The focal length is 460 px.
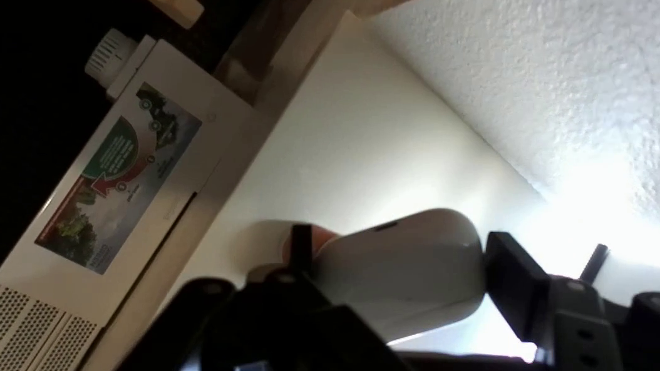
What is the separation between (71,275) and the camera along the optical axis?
48.7 cm

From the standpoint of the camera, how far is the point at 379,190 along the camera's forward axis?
0.440 meters

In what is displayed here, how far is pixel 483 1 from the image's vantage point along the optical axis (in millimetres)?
322

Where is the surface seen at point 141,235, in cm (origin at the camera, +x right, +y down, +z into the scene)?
(-21.3, 5.7, 51.3)

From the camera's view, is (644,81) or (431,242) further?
(644,81)

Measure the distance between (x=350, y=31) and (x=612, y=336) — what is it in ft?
1.187

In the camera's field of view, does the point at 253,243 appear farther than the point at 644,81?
Yes

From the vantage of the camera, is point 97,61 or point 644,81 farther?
point 97,61

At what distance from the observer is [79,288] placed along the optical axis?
0.492 meters

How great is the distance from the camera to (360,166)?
429 millimetres

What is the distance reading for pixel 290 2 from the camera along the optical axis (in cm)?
75.7

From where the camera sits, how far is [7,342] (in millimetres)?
468

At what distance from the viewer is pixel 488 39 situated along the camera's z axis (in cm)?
35.1

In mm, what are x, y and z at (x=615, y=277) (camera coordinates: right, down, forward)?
(395, 128, 638)

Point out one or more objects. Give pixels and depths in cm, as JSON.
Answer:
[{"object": "white rounded case", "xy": [406, 270], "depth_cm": 16.0}]

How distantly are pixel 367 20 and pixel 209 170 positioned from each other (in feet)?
0.826

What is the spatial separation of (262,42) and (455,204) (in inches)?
18.29

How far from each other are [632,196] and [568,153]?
0.086 m
